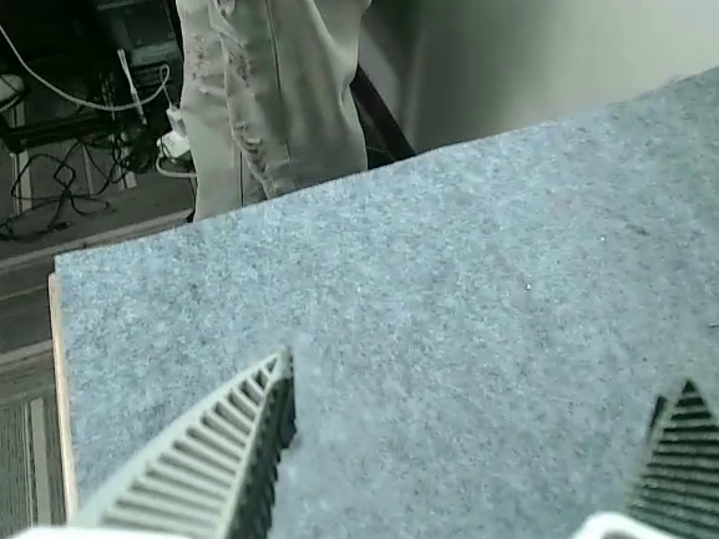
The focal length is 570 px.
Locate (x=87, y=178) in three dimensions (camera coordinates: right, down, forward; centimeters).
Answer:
(-74.3, -24.9, 153.4)

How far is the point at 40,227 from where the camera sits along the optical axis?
1.461 metres

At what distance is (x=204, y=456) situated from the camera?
0.091 m

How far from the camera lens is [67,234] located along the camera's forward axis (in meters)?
1.476

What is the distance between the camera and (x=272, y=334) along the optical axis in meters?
0.334

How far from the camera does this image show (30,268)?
1392mm

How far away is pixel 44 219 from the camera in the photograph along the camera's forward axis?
1.470 meters

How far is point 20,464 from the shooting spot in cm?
117.8

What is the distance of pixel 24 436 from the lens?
3.935 feet

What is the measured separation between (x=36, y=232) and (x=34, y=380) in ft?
1.369

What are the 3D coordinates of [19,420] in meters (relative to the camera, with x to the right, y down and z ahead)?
(-0.734, 0.325, 1.212)

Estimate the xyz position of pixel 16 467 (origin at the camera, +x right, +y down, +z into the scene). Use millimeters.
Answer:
(-717, 415, 1176)

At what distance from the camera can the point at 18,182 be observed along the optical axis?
4.849 feet
